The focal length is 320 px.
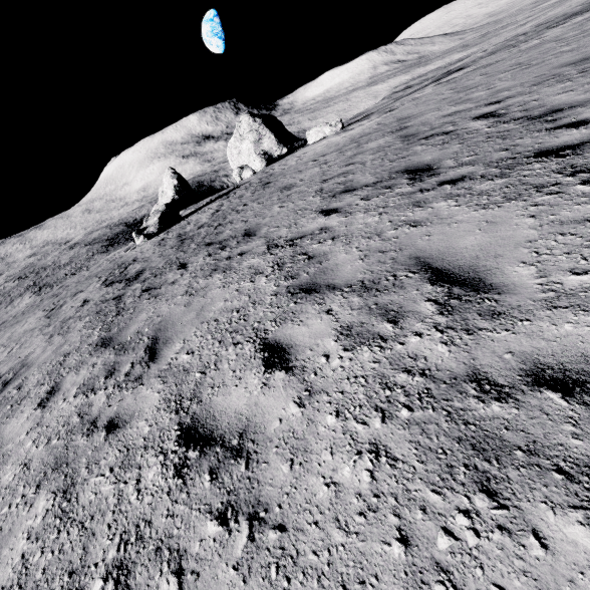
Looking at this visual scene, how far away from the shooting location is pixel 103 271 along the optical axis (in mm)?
15134

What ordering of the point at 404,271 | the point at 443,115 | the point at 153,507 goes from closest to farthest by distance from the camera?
1. the point at 153,507
2. the point at 404,271
3. the point at 443,115

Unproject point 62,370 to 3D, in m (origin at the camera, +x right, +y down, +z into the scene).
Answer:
(-4.07, 1.32, 5.68)

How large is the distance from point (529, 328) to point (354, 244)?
2758mm

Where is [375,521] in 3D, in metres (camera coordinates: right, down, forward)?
(0.44, 1.24, 1.76)

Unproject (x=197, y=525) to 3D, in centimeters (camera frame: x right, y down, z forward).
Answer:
(-67, 157, 221)

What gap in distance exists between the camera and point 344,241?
16.4 ft

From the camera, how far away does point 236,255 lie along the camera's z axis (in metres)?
6.98

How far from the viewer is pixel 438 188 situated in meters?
5.17

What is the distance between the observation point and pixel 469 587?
141 centimetres

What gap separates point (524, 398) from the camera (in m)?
1.94

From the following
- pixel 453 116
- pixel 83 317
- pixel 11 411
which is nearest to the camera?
pixel 11 411

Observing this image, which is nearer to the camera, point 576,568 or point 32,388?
point 576,568

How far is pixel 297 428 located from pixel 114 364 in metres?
3.68

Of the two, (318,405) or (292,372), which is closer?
(318,405)

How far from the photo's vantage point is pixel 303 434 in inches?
95.2

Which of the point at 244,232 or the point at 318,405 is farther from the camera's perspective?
the point at 244,232

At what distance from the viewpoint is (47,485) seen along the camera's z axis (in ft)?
10.8

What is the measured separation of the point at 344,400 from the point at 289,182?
1108 centimetres

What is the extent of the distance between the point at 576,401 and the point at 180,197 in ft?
128

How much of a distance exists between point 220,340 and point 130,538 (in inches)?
83.9

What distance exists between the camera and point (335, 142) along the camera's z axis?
16750 mm

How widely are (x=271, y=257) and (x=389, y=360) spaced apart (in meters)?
3.66
